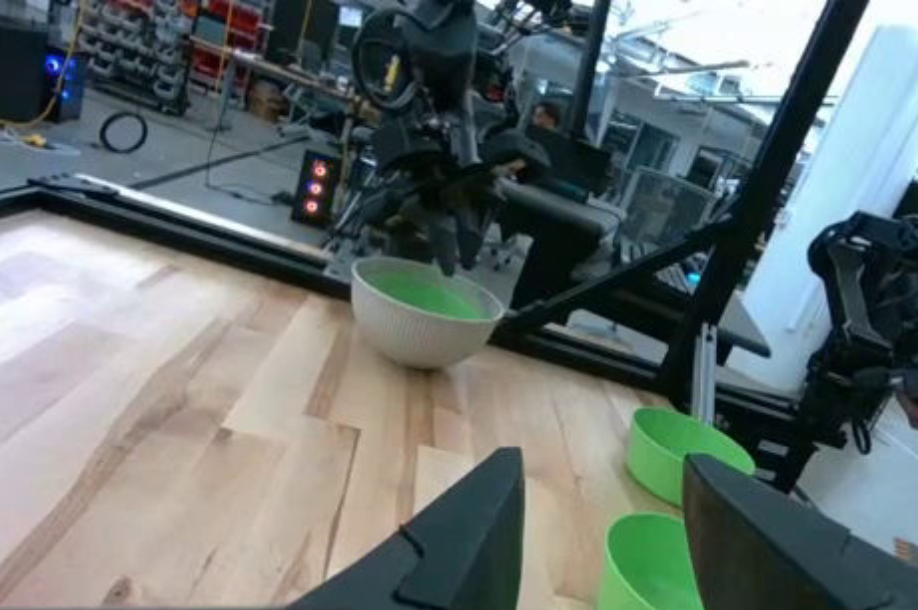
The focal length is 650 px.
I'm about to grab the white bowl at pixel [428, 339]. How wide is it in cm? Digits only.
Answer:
13
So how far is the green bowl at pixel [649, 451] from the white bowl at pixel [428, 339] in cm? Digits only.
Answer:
22
